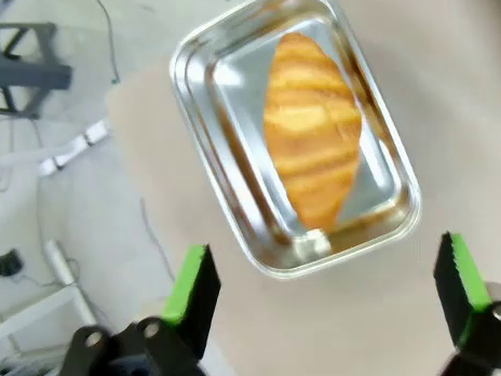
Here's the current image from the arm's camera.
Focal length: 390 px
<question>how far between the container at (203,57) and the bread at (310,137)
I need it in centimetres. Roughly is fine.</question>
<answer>The distance is about 10 cm.</answer>
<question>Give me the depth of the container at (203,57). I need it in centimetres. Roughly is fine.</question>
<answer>The camera is 28 cm from the container at (203,57).</answer>
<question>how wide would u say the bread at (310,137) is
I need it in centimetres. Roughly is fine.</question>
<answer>7 cm, roughly.</answer>
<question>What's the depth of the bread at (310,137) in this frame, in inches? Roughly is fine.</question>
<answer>About 10 in from the camera.</answer>
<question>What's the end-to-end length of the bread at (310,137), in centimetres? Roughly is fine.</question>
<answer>I'd guess 12 cm.</answer>
